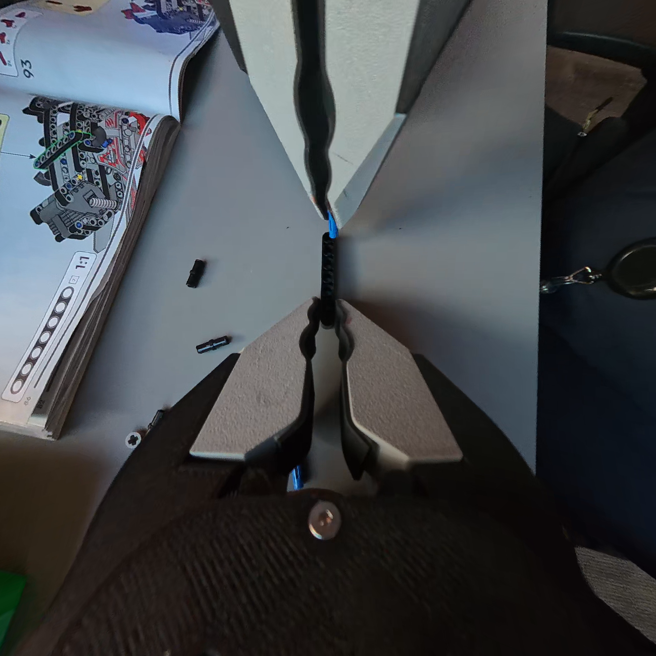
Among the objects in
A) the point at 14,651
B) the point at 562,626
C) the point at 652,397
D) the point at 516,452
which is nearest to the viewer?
the point at 562,626

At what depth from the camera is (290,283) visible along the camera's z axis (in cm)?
15.8

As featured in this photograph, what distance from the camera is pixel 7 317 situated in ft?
0.469

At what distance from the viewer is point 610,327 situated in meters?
0.163

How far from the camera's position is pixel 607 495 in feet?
0.607

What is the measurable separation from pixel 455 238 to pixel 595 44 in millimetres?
301

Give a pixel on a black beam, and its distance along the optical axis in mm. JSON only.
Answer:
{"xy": [328, 280], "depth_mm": 152}

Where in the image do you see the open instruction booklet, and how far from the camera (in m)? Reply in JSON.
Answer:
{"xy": [71, 248], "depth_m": 0.151}

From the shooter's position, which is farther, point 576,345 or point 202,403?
point 576,345

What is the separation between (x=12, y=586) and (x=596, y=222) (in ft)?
1.190

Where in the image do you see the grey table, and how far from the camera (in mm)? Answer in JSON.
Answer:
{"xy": [443, 284], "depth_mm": 159}

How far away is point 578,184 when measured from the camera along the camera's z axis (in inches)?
8.63

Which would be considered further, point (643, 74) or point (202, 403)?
point (643, 74)

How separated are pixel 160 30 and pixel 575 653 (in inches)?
13.01

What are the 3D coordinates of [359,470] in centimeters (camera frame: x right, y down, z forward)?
(1.5, 6.8, 13.2)

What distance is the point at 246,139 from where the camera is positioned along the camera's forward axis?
0.181 m

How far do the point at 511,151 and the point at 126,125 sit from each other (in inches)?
9.46

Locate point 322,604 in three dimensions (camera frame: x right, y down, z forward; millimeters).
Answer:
(-1, 41, 41)

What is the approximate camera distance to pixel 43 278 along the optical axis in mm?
148

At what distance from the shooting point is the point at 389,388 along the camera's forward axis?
82 millimetres
